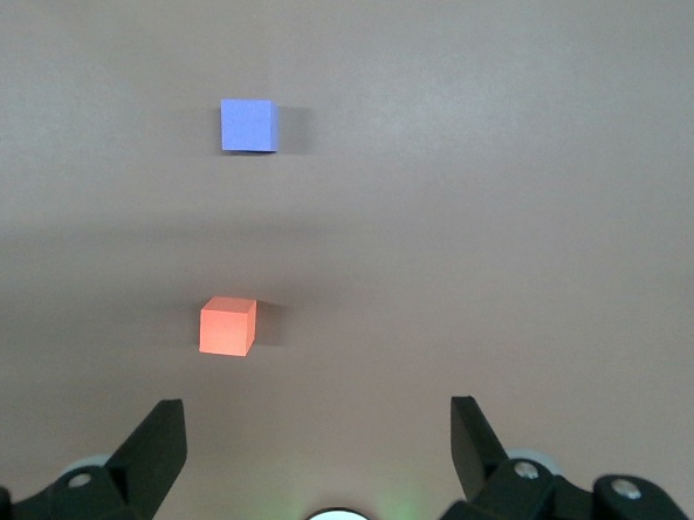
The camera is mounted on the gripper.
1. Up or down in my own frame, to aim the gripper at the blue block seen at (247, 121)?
up
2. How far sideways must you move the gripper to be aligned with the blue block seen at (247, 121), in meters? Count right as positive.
-0.107
